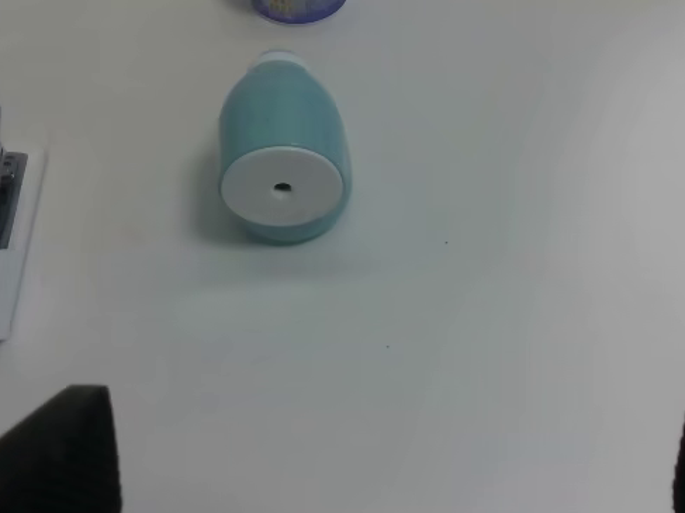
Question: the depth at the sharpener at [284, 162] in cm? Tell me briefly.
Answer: It's about 39.3 cm away.

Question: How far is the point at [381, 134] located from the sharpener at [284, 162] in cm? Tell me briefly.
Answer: approx 12.9 cm

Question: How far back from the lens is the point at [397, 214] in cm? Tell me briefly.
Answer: Roughly 47.1 cm.

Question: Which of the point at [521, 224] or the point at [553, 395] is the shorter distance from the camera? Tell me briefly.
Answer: The point at [553, 395], it seems.

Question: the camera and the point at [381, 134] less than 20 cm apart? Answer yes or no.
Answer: No.

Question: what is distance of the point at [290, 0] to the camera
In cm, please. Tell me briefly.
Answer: Around 54.2 cm.

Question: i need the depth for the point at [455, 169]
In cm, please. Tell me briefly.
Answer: Estimated at 48.8 cm.

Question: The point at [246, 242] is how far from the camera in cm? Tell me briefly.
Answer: I'd say 46.6 cm.

